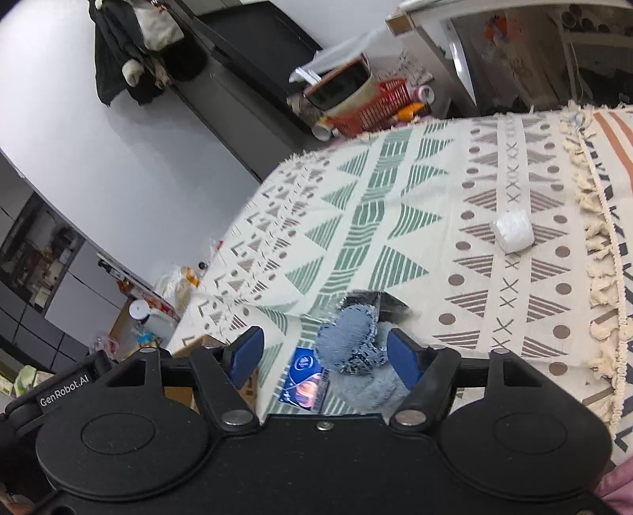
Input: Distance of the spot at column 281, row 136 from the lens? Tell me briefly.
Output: Looks like 83.0 cm.
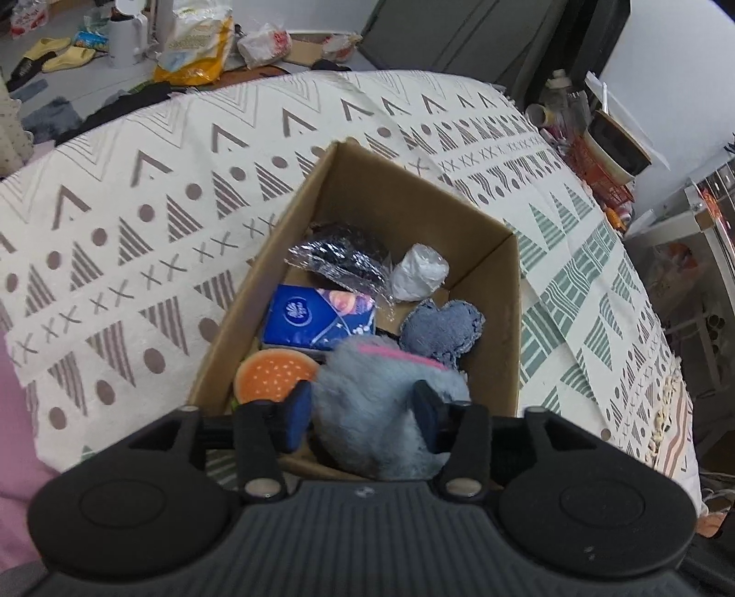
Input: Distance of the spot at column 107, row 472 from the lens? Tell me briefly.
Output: Looks like 5.2 cm.
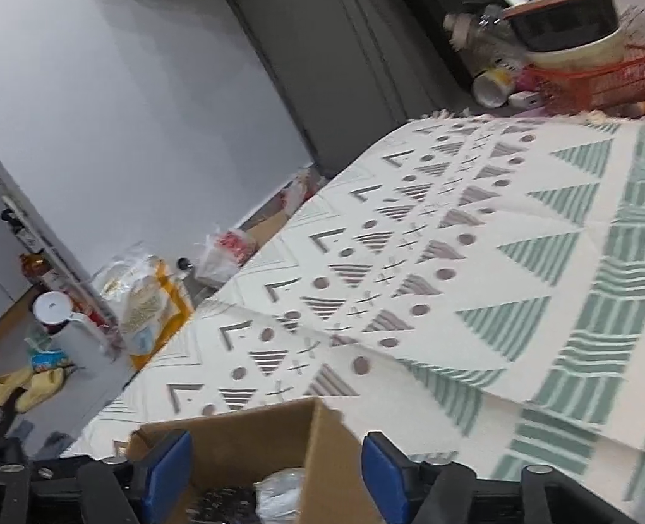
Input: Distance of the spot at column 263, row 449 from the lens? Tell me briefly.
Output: Looks like 28.1 cm.
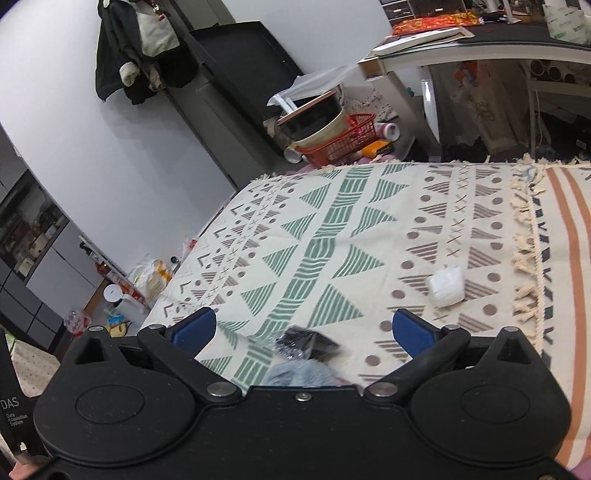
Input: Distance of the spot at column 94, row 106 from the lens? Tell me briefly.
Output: Looks like 106.4 cm.
